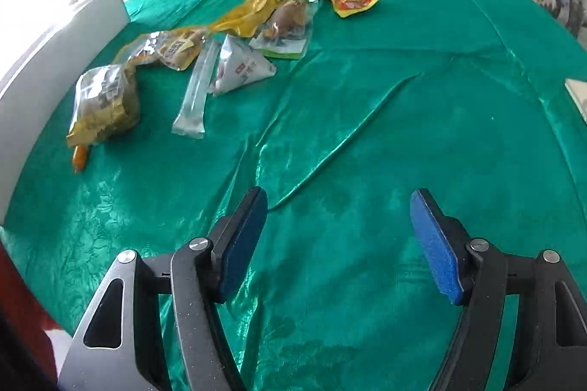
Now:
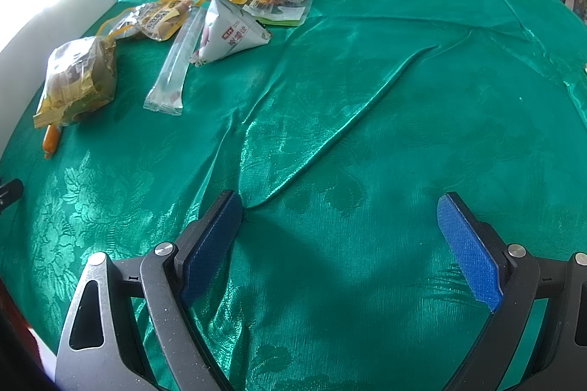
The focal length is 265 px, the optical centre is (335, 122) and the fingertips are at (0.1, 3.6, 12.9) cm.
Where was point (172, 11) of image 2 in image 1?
[187, 42]
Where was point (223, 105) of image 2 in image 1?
[239, 130]
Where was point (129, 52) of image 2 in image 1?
[149, 78]
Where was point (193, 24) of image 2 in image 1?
[208, 56]
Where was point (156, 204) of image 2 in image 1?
[186, 210]
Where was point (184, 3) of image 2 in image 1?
[198, 34]
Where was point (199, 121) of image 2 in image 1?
[219, 144]
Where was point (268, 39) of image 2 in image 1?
[274, 72]
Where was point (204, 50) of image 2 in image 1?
[220, 82]
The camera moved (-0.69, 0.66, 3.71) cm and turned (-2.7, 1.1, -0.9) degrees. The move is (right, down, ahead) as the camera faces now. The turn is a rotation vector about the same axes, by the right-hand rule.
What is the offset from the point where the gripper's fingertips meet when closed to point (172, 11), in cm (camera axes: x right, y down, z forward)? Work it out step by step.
Same point in image 1: (187, 42)
Lens distortion: too large to triangulate
Estimated depth ≈ 21.8 cm
Right of the camera ≈ -16.8 cm
Down from the camera ≈ -11.5 cm
From the fingertips = (right, down, depth) - fingertips = (-16.8, -11.5, 21.8) - (0.1, 3.6, 12.9) = (-16.9, -15.1, 8.9) cm
Between the fingers? no
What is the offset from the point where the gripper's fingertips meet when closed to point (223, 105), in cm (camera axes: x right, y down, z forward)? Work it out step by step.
Same point in image 1: (239, 130)
Lens distortion: too large to triangulate
Estimated depth ≈ 15.7 cm
Right of the camera ≈ -7.1 cm
Down from the camera ≈ -1.1 cm
From the fingertips = (right, down, depth) - fingertips = (-7.1, -1.1, 15.7) - (0.1, 3.6, 12.9) = (-7.2, -4.7, 2.8) cm
Between the fingers? no
